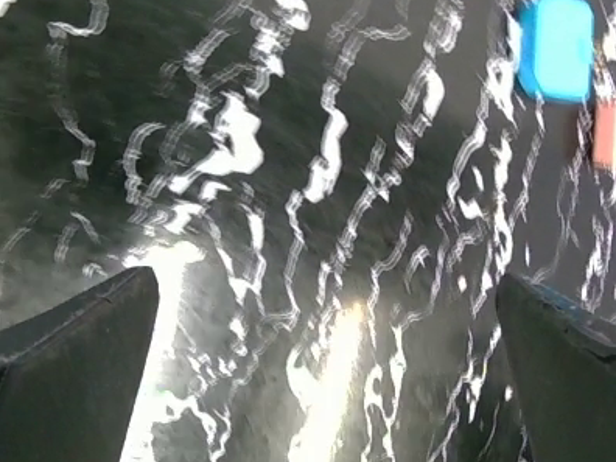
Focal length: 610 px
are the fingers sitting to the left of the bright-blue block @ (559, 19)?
yes
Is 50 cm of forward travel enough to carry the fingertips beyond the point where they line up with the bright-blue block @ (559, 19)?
yes
